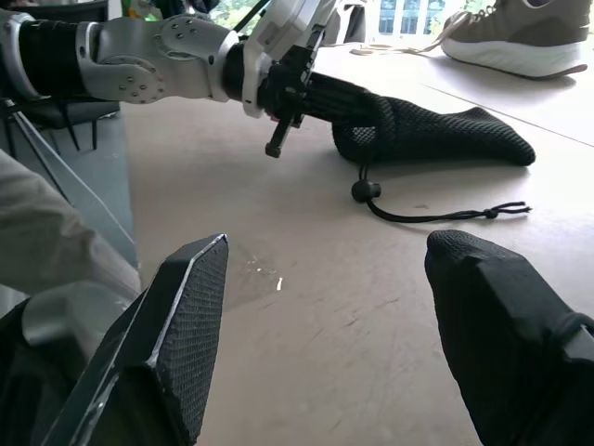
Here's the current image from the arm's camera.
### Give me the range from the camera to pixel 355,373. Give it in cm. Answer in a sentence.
Pixel 355,373 has a depth from the camera of 14.2 centimeters.

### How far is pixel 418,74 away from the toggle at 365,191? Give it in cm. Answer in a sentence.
A straight line from pixel 418,74 to the toggle at 365,191 would be 39.2 centimeters long.

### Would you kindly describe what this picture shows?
A robot arm's gripper reaches over a pale tabletop to a black mesh pouch with a drawstring, with a shoe behind it and the dark jaws of another gripper in the foreground.

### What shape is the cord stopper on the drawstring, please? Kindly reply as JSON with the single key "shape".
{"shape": "round"}

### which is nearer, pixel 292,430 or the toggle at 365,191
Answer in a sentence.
Of pixel 292,430 and the toggle at 365,191, the shallower in depth is pixel 292,430.

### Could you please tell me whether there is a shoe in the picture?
Yes, there is a shoe at the top right of the picture.

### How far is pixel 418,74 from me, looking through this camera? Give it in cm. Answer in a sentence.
The distance from the camera to pixel 418,74 is 54.9 centimeters.

